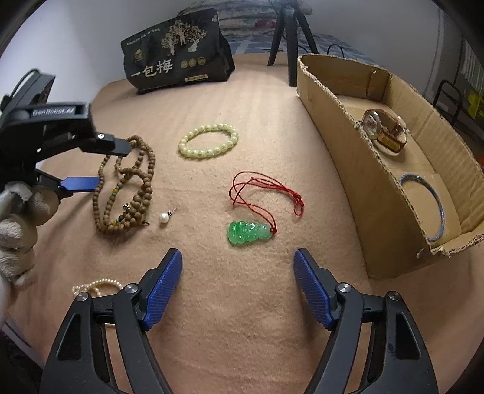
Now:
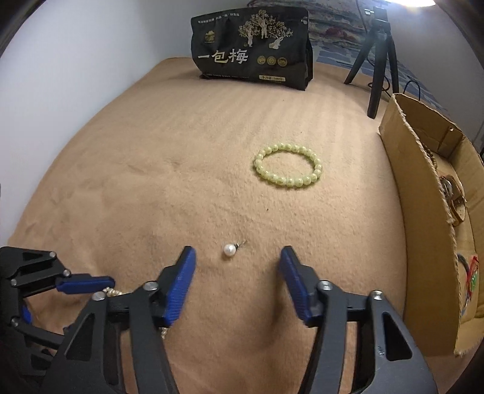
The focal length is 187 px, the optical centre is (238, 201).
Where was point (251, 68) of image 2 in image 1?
[177, 73]
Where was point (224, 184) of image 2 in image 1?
[157, 170]
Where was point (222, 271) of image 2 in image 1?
[161, 237]
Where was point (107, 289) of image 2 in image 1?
[79, 285]
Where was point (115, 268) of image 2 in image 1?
[83, 264]
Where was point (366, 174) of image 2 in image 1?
[283, 129]
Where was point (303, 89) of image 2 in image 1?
[226, 80]
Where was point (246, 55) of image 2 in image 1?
[170, 64]
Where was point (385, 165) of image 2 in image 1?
[304, 118]
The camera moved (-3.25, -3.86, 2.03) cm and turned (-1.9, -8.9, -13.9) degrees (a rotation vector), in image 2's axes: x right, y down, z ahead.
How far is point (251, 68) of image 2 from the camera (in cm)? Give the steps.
Same point in image 1: (177, 73)
Lens distortion: too large to triangulate
Estimated depth ≈ 26.6 cm
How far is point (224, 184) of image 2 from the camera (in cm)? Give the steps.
Same point in image 1: (157, 170)
Lens distortion: too large to triangulate
Estimated depth ≈ 16.5 cm
